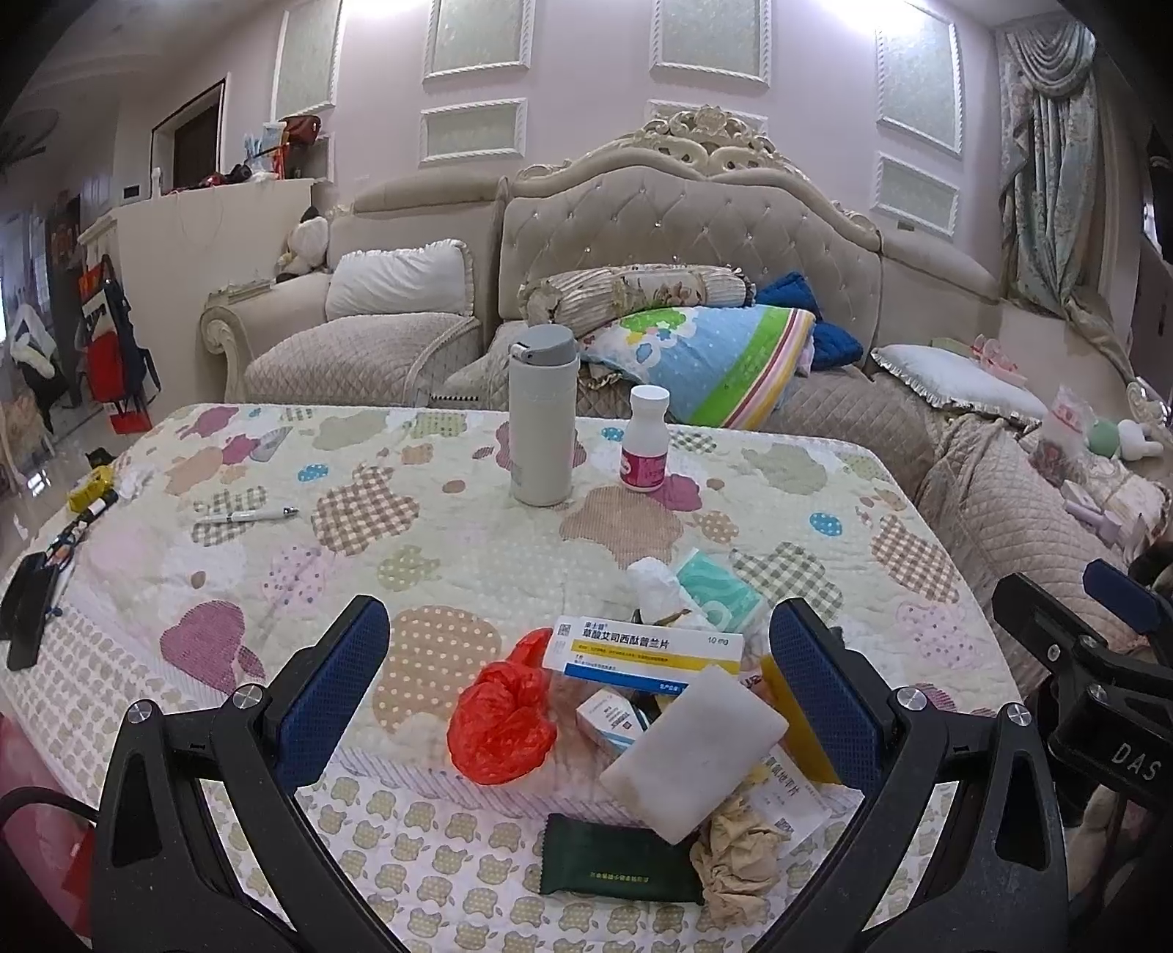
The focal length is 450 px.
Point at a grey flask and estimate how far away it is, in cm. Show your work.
Pixel: (541, 415)
Edges: (538, 507), (545, 324)
Apparent size = sqrt((545 - 538)^2 + (507 - 324)^2) = 183 px
Actual size ≈ 17.9 cm
Depth = focal length * actual size / apparent size = 450 * 17.9 / 183 = 44.0 cm
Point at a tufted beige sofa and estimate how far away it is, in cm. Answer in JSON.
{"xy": [682, 213], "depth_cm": 132.5}
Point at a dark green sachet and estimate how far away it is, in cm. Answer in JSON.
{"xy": [620, 858], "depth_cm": 17.8}
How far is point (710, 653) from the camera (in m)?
0.247
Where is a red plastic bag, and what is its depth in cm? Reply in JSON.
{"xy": [503, 723], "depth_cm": 21.6}
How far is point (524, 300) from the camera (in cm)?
106.9
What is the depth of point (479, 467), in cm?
51.3
